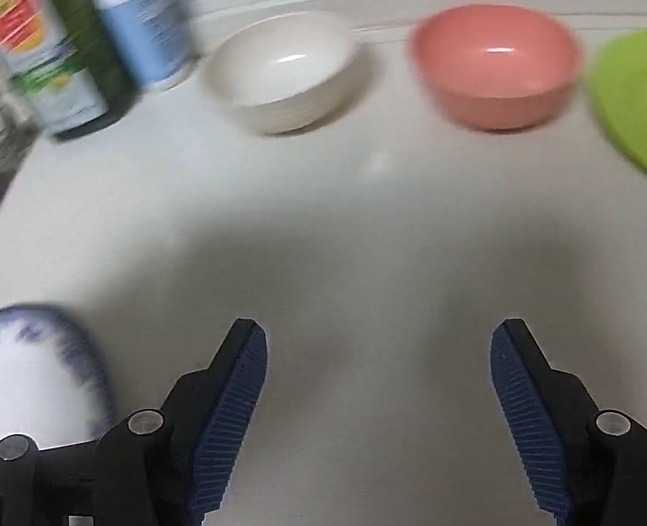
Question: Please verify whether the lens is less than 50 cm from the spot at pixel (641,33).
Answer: yep

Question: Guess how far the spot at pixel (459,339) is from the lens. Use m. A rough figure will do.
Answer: Looks like 0.25 m.

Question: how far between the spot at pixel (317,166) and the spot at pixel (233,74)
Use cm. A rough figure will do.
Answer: Just about 12 cm.

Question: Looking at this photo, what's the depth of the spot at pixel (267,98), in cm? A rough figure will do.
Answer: Estimated at 40 cm.

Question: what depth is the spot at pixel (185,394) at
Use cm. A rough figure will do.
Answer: 9 cm from the camera.

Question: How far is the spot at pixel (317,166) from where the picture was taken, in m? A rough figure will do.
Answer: Roughly 0.34 m.

